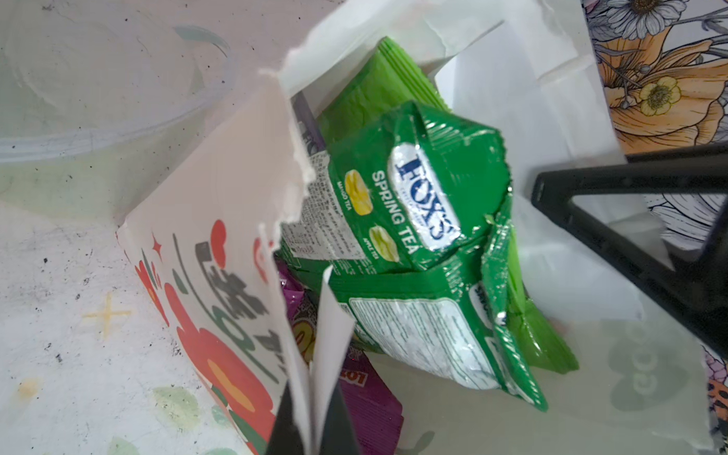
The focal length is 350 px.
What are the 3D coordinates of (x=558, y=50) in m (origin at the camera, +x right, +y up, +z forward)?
(0.077, 0.067, 0.148)

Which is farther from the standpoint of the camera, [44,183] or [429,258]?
[44,183]

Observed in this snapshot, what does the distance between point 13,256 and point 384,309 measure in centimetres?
27.4

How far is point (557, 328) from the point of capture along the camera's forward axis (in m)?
0.204

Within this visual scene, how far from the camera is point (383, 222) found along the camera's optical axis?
13.7cm

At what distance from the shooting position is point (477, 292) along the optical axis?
14.5cm

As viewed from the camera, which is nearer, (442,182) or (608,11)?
(442,182)

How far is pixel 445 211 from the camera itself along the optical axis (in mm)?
133

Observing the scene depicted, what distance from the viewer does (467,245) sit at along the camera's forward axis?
0.139 meters

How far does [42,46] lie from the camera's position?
0.802 feet

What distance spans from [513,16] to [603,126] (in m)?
0.056

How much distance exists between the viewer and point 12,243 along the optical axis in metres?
0.229

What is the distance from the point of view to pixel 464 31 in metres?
0.151

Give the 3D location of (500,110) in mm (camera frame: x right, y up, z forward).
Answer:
(60, 50, 165)

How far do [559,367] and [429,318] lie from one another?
0.298ft

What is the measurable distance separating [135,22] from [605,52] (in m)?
0.854

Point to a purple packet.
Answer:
[372,407]

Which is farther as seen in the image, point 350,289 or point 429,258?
point 350,289
